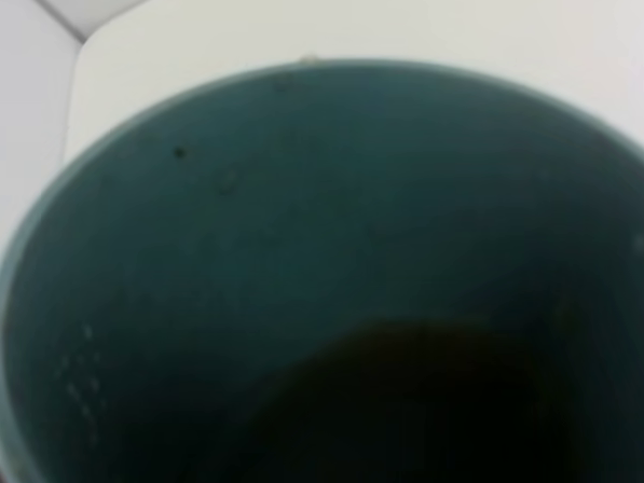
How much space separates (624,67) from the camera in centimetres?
26.3

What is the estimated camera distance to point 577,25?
285 mm

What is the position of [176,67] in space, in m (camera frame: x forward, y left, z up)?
(0.411, 0.091, 0.109)

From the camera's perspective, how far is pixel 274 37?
1.250 ft

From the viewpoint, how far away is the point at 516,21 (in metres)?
0.301

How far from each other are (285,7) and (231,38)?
0.038 m

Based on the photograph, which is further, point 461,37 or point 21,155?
point 21,155

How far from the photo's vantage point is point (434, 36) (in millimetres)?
319

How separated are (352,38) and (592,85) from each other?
0.131 meters

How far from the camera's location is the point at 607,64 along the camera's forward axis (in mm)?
267

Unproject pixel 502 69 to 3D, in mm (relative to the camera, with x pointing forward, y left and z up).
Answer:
(290, -79, 75)

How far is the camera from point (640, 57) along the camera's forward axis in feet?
0.859

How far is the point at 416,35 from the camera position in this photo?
0.325m

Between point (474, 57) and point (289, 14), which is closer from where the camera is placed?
point (474, 57)

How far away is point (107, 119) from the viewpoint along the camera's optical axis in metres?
0.416

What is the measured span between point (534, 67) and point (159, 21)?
27.3cm

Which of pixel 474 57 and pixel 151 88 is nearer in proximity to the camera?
pixel 474 57

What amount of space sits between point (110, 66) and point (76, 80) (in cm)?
3.0

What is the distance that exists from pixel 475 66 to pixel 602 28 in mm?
53

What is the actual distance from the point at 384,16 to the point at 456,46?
52 mm

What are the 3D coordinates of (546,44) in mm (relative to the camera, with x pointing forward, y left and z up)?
(287, -97, 85)
